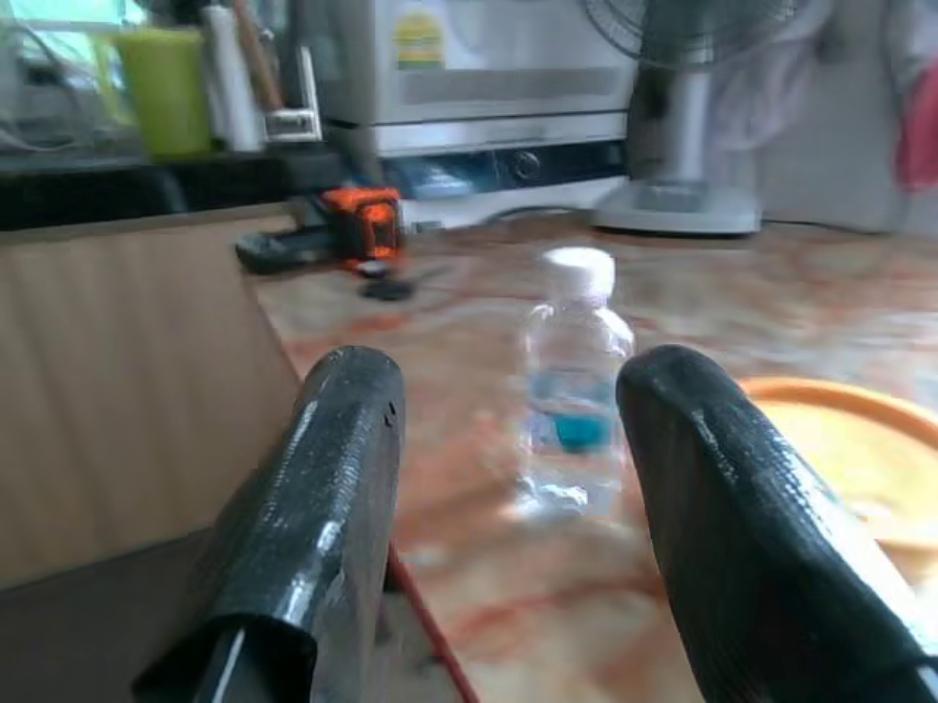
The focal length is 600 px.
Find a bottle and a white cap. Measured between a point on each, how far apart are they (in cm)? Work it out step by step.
Bottle: pixel (578, 343), depth ≈ 28.3 cm
White cap: pixel (581, 271), depth ≈ 27.6 cm
Offset in the image plane ≈ 3.3 cm
Depth offset = 28.3 − 27.6 = 0.7 cm
Total distance = √(offset in the image plane² + depth offset²) = √(3.3² + 0.7²) = 3.4 cm
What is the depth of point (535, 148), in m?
1.015
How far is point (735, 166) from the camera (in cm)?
103.5
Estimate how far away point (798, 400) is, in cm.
31.6
